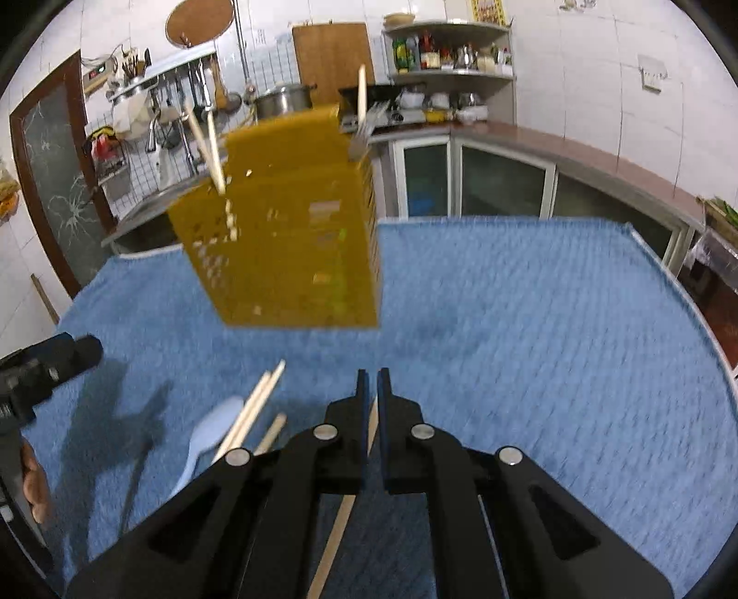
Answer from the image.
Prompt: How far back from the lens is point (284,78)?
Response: About 109.1 centimeters.

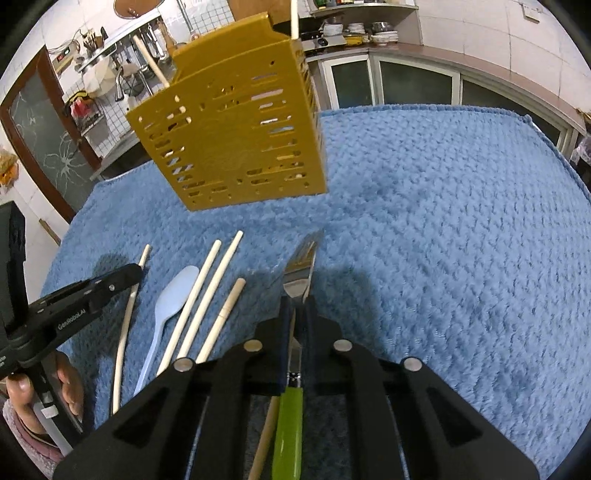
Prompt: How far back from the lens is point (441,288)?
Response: About 12.0 centimeters.

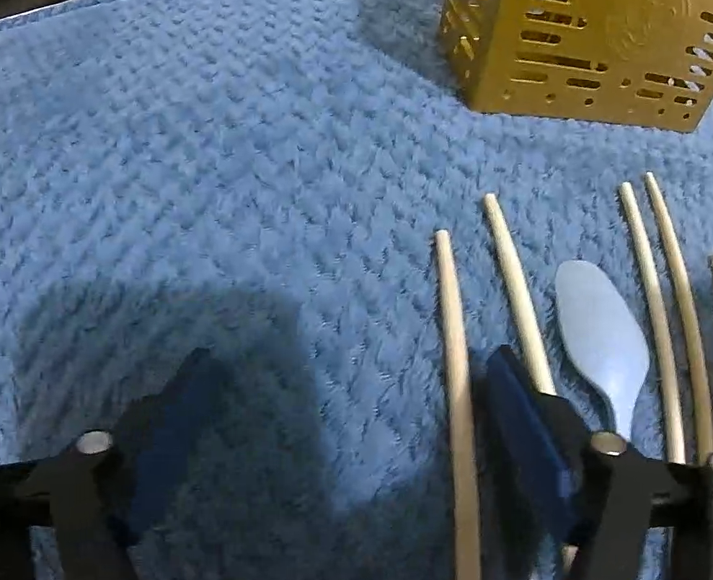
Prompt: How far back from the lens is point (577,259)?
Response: About 14.9 centimeters.

